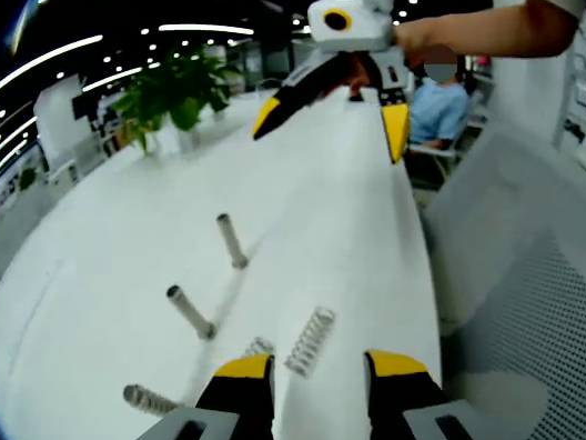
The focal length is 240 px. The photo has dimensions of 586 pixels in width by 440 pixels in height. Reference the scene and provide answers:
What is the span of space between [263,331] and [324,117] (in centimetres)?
65.2

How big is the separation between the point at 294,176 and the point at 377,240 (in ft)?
0.590

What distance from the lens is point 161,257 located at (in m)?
0.251

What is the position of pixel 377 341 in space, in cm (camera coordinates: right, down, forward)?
(6.1, 8.8, 14.7)

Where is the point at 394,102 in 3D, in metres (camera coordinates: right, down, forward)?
(0.081, -0.100, 0.165)

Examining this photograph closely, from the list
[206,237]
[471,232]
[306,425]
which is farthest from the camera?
[206,237]

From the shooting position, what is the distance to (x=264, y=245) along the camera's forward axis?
0.807 ft

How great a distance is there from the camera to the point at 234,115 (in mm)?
891

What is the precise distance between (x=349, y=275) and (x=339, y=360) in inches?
3.14

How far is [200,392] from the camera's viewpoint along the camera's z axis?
128mm

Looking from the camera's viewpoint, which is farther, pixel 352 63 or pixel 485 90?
pixel 485 90

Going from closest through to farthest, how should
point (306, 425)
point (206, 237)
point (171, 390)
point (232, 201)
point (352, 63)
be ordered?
point (306, 425) → point (171, 390) → point (352, 63) → point (206, 237) → point (232, 201)

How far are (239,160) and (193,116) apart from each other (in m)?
0.215

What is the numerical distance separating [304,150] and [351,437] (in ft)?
1.456

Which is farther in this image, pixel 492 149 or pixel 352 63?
pixel 352 63

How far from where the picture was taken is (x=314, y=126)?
589 millimetres

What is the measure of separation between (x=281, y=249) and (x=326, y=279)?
2.35 inches

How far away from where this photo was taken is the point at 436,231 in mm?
228

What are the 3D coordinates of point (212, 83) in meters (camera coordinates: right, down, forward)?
(-0.226, -0.375, 0.543)

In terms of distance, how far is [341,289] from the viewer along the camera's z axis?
19.0 cm

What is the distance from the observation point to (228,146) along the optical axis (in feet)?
1.767

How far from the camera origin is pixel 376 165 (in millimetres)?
374

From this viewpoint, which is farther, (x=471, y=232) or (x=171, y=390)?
(x=471, y=232)
